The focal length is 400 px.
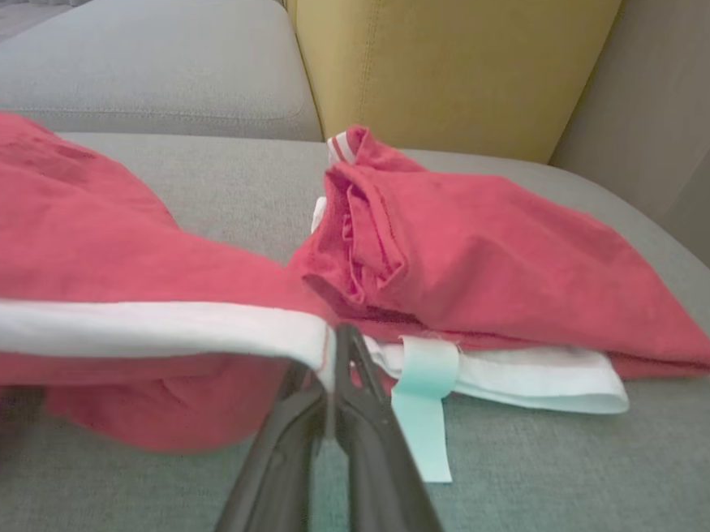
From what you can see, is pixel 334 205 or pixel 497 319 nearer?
pixel 497 319

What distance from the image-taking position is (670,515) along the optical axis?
151 millimetres

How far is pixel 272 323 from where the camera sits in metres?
0.088

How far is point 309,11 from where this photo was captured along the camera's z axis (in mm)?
851

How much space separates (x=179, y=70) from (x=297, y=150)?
330mm

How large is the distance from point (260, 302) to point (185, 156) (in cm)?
26.4

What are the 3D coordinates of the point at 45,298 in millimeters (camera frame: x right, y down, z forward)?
(-75, 8, 91)

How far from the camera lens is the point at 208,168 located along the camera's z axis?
0.302 m

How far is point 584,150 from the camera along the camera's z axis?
0.554 metres

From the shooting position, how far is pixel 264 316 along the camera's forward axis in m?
0.089

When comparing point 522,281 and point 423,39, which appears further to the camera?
point 423,39

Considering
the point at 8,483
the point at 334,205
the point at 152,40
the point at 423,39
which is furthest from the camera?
the point at 152,40

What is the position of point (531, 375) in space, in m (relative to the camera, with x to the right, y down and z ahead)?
(0.077, 0.048, 0.176)

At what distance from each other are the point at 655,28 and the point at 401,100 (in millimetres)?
279

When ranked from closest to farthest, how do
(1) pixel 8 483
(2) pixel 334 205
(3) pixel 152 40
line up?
(1) pixel 8 483, (2) pixel 334 205, (3) pixel 152 40

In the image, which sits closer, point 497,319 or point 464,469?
point 464,469

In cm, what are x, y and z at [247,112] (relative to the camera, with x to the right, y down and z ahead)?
(-14.5, -20.5, 54.7)

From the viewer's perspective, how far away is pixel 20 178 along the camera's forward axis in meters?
0.110

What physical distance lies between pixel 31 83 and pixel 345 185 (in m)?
0.535

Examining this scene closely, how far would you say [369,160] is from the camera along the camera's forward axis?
243 millimetres

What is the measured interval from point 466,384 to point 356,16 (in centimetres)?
45.5

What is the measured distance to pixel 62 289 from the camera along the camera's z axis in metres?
0.092

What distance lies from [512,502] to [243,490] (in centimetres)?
12.8
